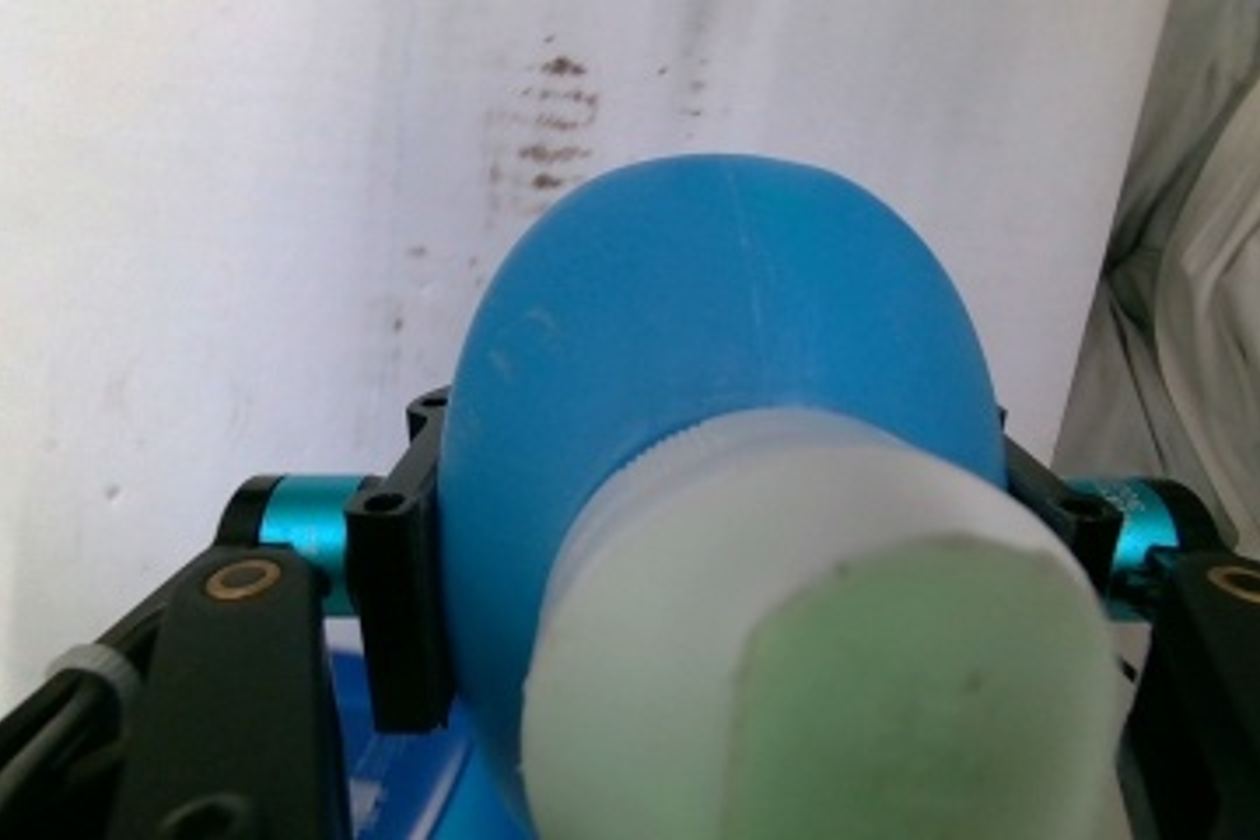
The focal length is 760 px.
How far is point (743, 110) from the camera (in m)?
0.309
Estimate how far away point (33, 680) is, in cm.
34.5
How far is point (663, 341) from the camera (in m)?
0.078
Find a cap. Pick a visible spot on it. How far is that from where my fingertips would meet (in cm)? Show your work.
Where the fingertips would meet: pixel (695, 470), depth: about 11.4 cm
Cap: pixel (834, 645), depth: about 5.1 cm
Forward = object depth - fingertip depth = 5.1 - 11.4 = -6.3 cm
Right of the fingertips: about 0.4 cm
Down from the fingertips: about 0.8 cm
Distance = sqrt(forward^2 + right^2 + down^2) = sqrt((-6.3)^2 + 0.4^2 + 0.8^2) = 6.4 cm
